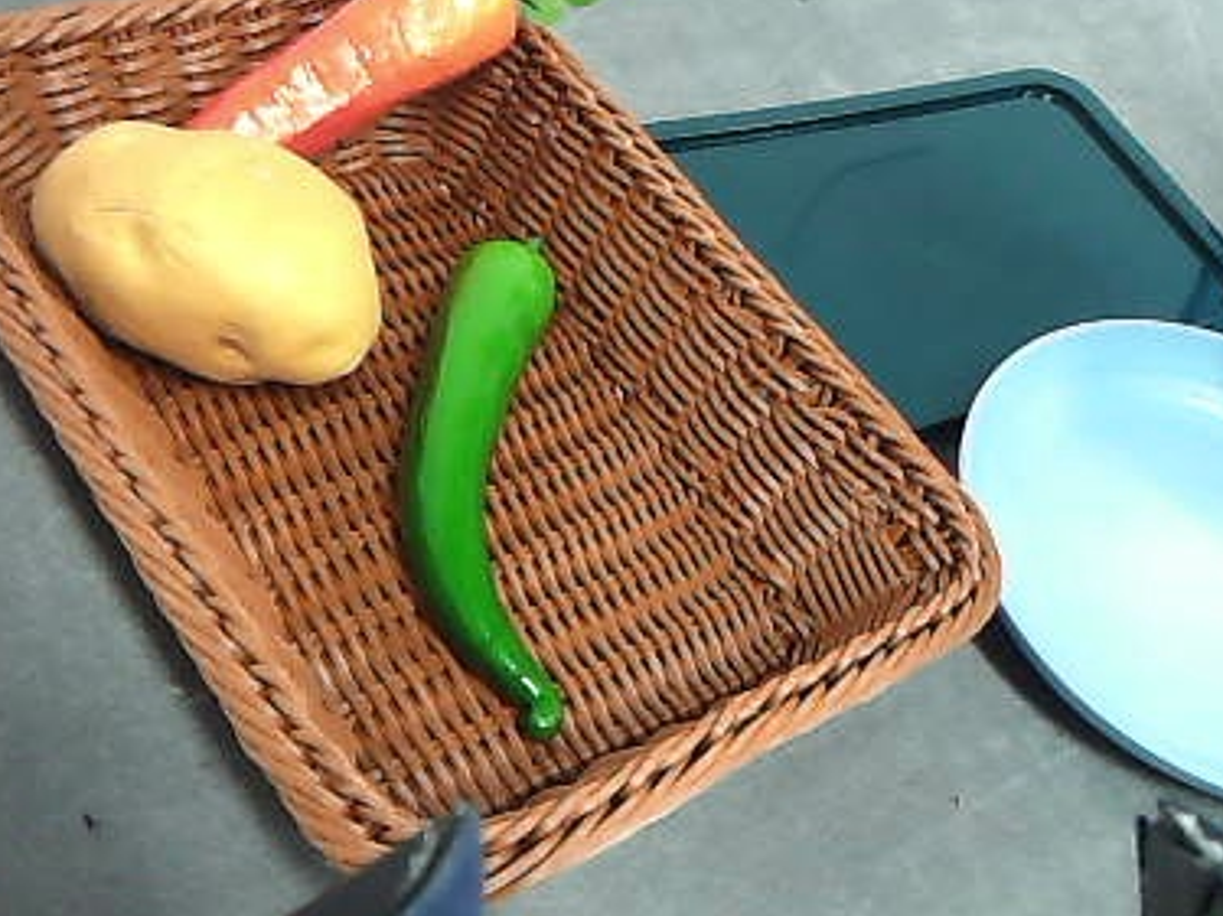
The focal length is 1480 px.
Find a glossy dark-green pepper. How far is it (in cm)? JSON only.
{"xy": [471, 474], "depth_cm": 40.2}
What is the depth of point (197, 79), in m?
0.450
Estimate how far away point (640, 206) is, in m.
0.451
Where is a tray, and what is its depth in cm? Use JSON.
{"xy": [963, 213], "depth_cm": 58.7}
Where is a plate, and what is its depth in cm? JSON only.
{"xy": [1214, 588], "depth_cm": 50.5}
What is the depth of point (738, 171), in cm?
56.1
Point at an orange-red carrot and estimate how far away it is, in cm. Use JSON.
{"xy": [363, 47], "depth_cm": 44.3}
